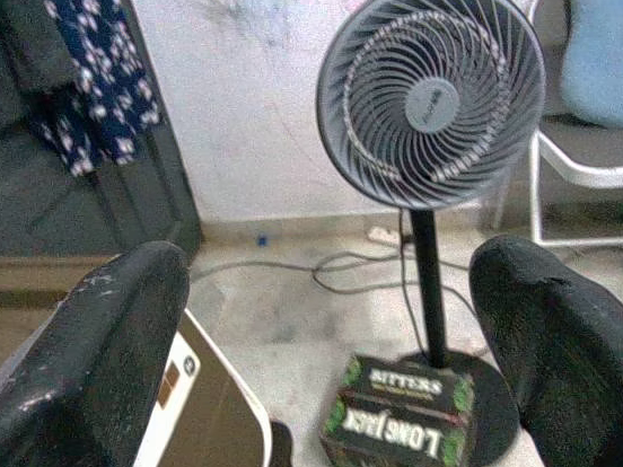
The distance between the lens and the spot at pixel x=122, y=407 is 6.8 cm.
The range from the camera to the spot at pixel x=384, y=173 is 56.5 cm.
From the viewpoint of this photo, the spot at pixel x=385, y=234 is 139.8 cm away.
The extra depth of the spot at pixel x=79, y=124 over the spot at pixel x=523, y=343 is 74.7 cm.
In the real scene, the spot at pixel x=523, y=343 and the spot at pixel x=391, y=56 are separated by 49.1 cm, point to point.
